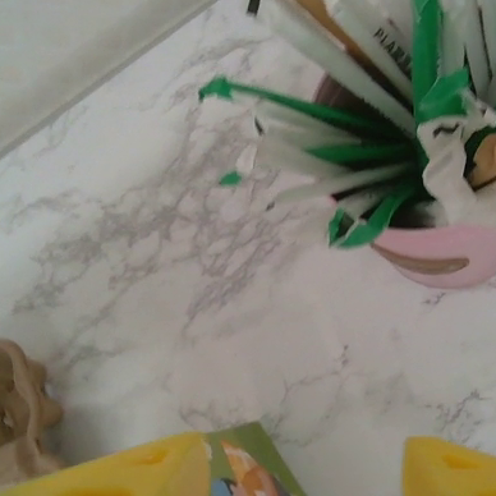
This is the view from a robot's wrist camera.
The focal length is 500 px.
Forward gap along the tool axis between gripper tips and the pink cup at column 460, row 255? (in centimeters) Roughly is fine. Around 16 cm
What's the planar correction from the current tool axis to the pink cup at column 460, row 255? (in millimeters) Right: 77 mm, down: 28 mm
